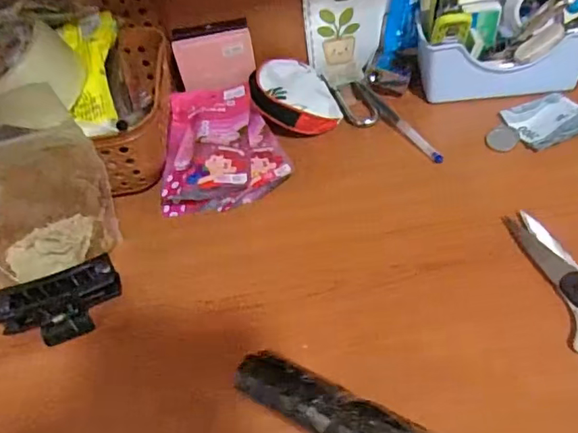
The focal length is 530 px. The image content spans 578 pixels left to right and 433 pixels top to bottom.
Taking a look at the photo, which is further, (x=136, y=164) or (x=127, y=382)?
(x=136, y=164)

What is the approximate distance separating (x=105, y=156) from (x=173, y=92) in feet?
0.41

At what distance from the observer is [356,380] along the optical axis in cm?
34.5

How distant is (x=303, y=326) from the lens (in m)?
0.38

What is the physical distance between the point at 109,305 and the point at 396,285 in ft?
0.72

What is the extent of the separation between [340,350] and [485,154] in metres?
0.23

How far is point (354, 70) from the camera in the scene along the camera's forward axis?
1.890ft

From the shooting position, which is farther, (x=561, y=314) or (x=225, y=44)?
(x=225, y=44)

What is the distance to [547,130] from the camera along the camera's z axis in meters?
0.46

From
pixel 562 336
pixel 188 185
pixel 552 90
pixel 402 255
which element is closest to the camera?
pixel 562 336

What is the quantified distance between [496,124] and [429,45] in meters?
0.10

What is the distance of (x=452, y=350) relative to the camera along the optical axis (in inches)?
13.88

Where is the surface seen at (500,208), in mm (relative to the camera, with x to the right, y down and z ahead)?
(175, -7, 423)

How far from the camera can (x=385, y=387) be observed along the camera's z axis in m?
0.34

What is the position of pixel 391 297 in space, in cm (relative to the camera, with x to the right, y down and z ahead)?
(7.6, 6.0, 38.4)

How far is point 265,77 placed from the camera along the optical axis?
509 mm

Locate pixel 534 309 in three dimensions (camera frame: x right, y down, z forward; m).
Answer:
(0.173, 0.066, 0.358)

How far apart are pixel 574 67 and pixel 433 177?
0.19 meters

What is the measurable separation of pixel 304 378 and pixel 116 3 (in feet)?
1.27

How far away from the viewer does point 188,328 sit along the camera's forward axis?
1.291 feet

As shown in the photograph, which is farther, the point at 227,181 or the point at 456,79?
the point at 456,79

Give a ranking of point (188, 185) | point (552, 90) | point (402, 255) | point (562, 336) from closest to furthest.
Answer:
point (562, 336) < point (402, 255) < point (188, 185) < point (552, 90)

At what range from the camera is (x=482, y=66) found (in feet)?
1.59
